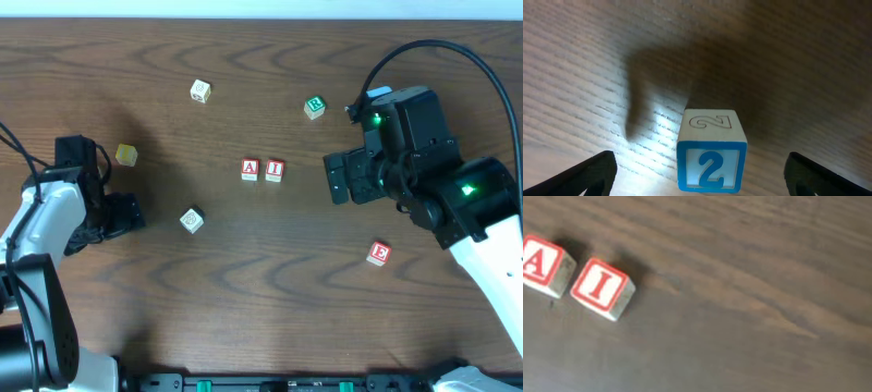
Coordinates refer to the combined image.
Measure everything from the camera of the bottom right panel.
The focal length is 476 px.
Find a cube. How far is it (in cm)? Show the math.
Location: (536, 260)
Edge pixels: (531, 288), (553, 245)
Size in pixels = sqrt((553 - 531)^2 + (288 - 245)^2) = 48 px
Actual size: about 3.3 cm
Depth = focal length * actual size / size in pixels = 476 * 3.3 / 48 = 32.7 cm
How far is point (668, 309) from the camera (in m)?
0.35
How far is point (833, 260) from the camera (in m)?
0.36
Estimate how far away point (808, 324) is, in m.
0.35
